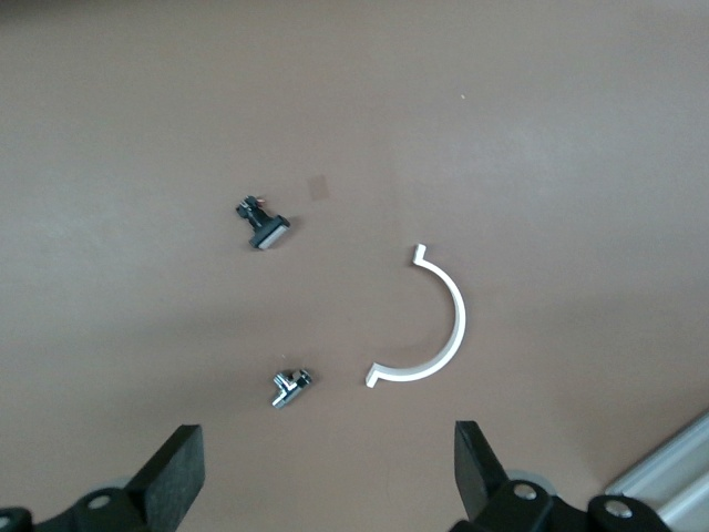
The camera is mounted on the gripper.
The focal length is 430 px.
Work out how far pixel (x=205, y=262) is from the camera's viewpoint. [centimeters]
about 55.6 cm
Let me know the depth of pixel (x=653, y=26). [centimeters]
about 53.1 cm
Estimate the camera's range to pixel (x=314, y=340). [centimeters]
about 56.5 cm
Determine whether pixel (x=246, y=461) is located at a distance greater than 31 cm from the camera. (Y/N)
Y
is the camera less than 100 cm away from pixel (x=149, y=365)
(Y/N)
Y
